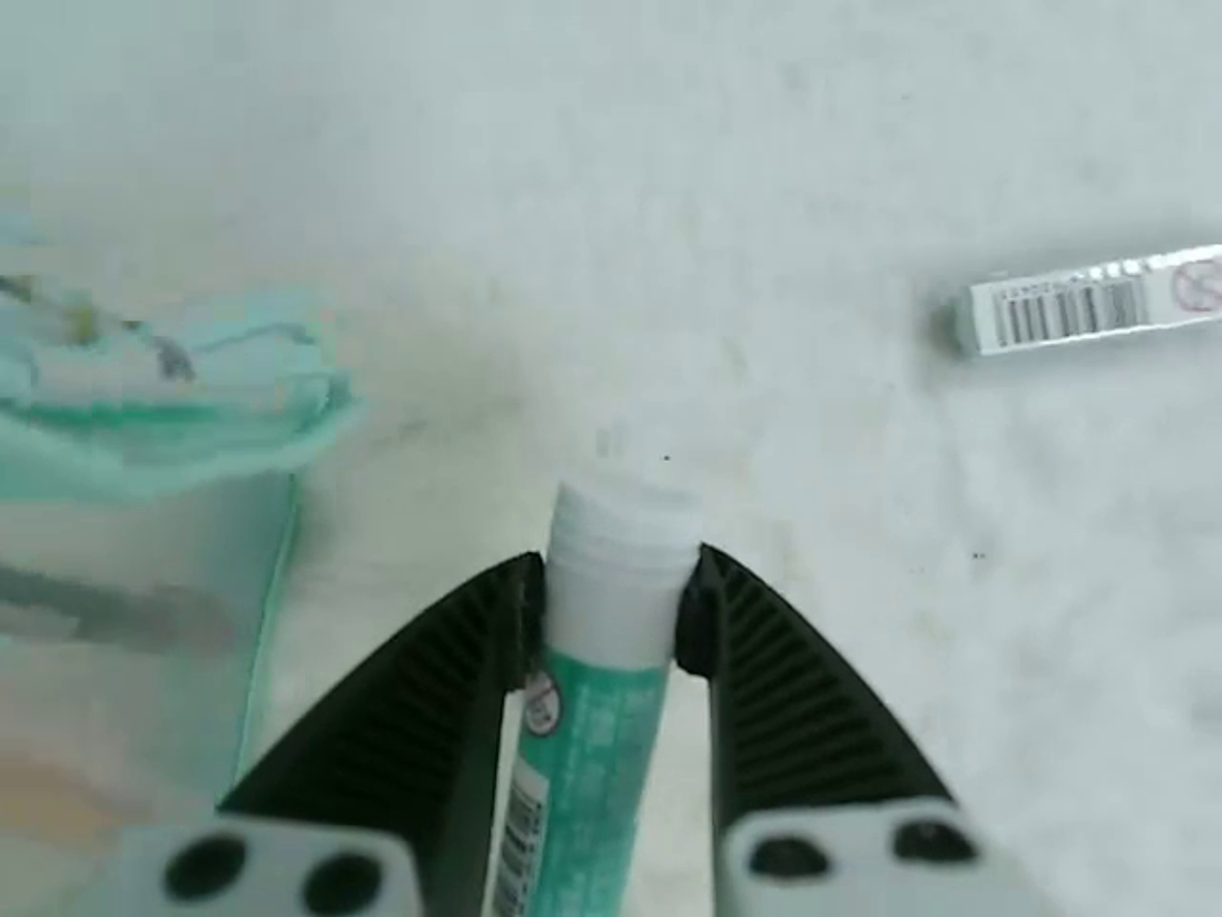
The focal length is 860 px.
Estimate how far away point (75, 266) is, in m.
0.239
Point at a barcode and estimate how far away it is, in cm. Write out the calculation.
Pixel: (1098, 304)
Opposite edges: (1067, 286), (1073, 336)
Span in pixels = √((1073 - 1067)² + (336 - 286)²) = 50 px
Physical span ≈ 1.1 cm
Distance = focal length × physical span / span in pixels = 860 × 1.1 / 50 = 18.9 cm
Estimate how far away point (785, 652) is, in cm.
10.8
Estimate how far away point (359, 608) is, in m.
0.226
